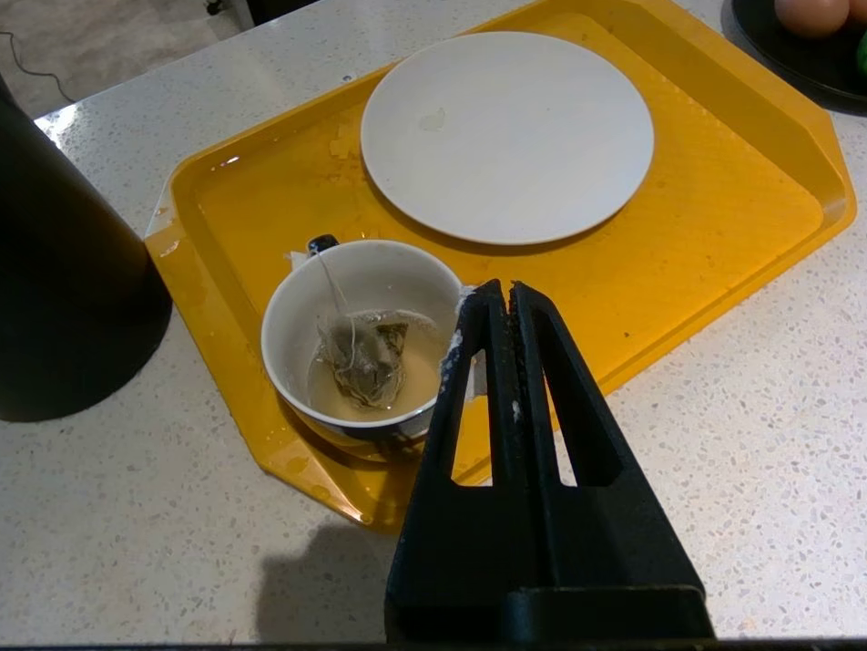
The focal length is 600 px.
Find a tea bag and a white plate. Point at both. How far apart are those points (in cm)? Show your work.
Tea bag: at (363, 344), depth ~ 30.3 cm
White plate: at (509, 125), depth ~ 43.3 cm
Gap in the image plane ~ 17.8 cm
Depth gap = 43.3 - 30.3 = 13.0 cm
Straight-line distance = sqrt(gap in the image plane**2 + depth gap**2) = sqrt(17.8**2 + 13.0**2) = 22.0 cm
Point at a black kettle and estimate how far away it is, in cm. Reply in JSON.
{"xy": [19, 303], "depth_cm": 27.2}
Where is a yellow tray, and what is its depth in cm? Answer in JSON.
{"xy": [744, 201], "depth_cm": 40.9}
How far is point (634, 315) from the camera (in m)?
0.366
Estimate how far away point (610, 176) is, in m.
0.405
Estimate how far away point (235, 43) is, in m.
0.492
